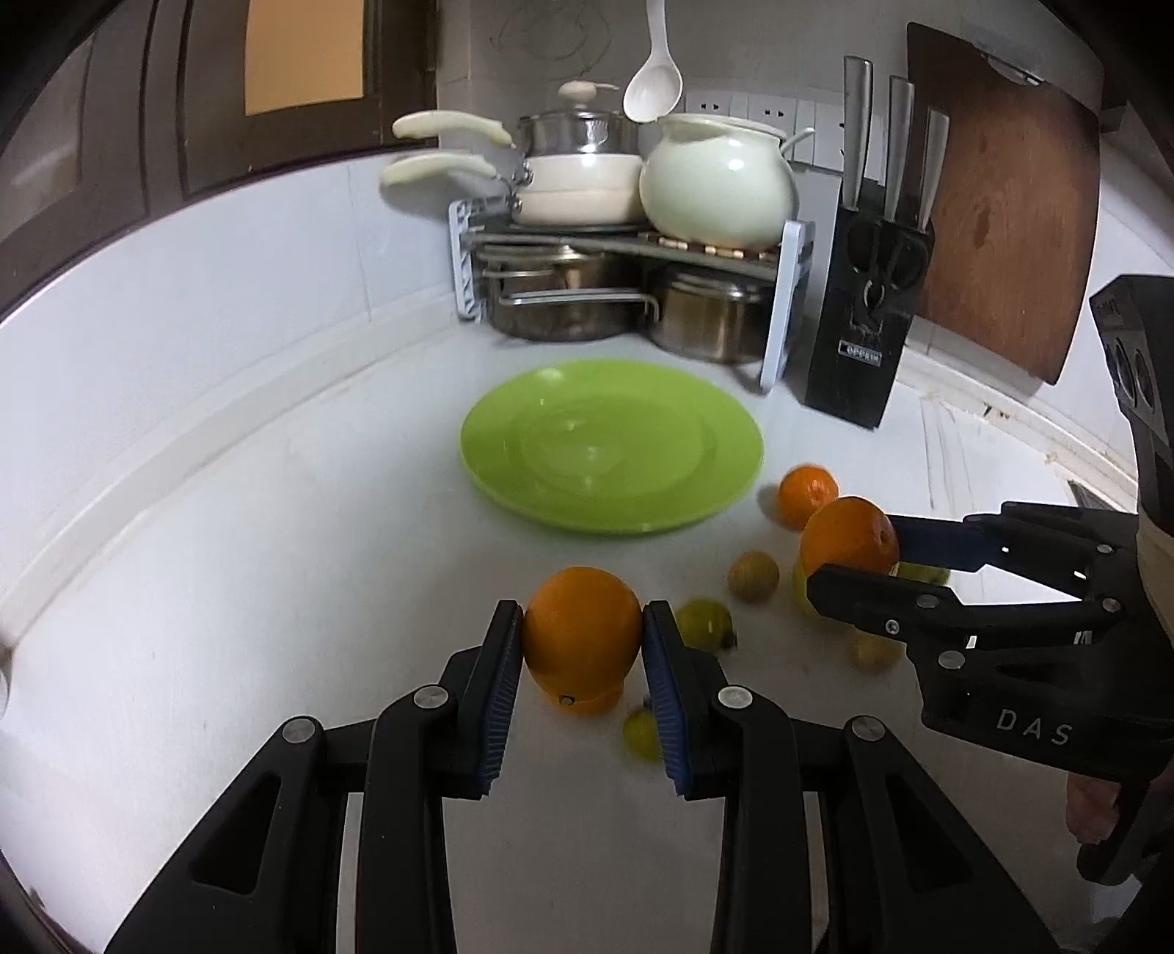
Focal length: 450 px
**Question:** To grab the black knife block at (x=845, y=359) from the side while staying clear of the larger orange at (x=580, y=627), approach from its left or right side, camera's view? Return JSON.
**Answer:** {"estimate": "right"}

**Question:** To have a horizontal scan of the image reach the black knife block at (x=845, y=359) only after the larger orange at (x=580, y=627), should it begin at the left or right edge? Return JSON.
**Answer:** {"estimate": "left"}

**Question:** If the camera fired its flash, would the black knife block at (x=845, y=359) catch less of that light than the larger orange at (x=580, y=627)? Return JSON.
**Answer:** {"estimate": "yes"}

**Question:** Working up from the photo's lower edge, would the black knife block at (x=845, y=359) be met later than the larger orange at (x=580, y=627)? Return JSON.
**Answer:** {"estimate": "yes"}

